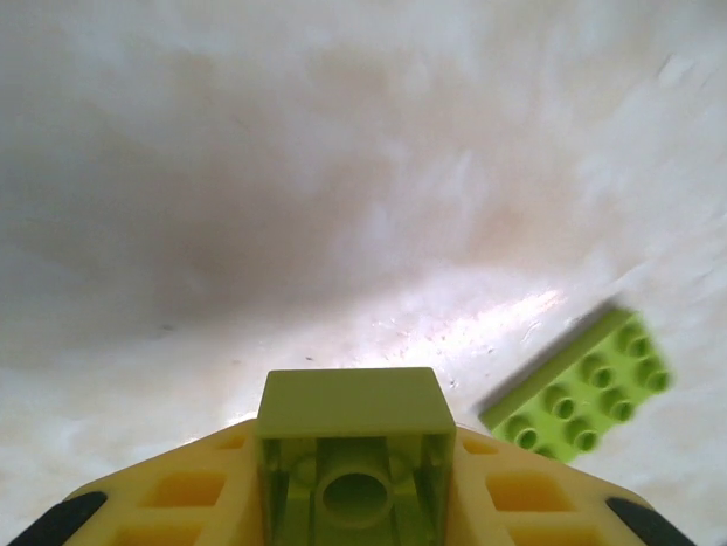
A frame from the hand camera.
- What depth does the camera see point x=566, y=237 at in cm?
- 15.3 cm, roughly.
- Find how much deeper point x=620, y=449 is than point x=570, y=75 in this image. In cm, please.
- It's 3.2 cm farther away.
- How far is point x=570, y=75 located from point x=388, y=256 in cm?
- Straight line: 7.9 cm.
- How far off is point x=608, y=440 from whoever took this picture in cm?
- I'd estimate 17.3 cm.
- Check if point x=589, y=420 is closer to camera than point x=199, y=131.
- no
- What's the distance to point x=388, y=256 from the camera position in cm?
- I'd estimate 14.2 cm.
